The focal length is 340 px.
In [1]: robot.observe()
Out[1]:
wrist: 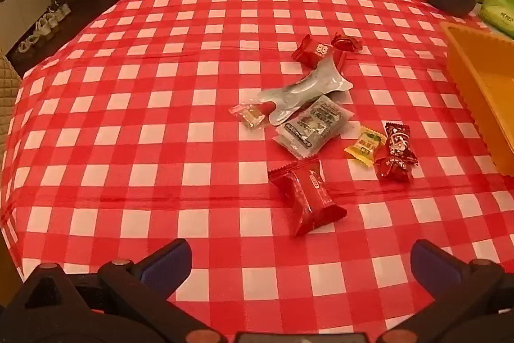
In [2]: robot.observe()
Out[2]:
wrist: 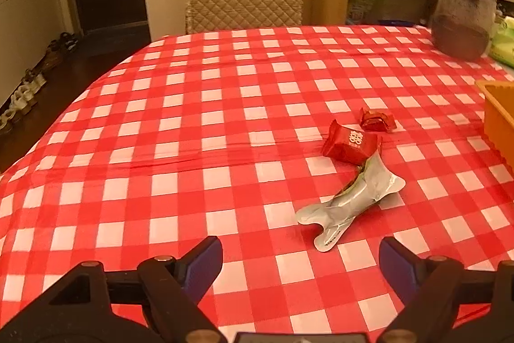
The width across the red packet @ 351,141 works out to 3.8 centimetres.
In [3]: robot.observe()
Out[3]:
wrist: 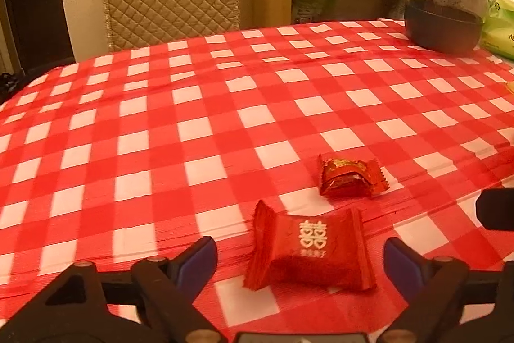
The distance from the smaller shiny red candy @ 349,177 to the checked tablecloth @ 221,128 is 12.2 centimetres.
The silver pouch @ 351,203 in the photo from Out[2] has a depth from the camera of 29.3 centimetres.
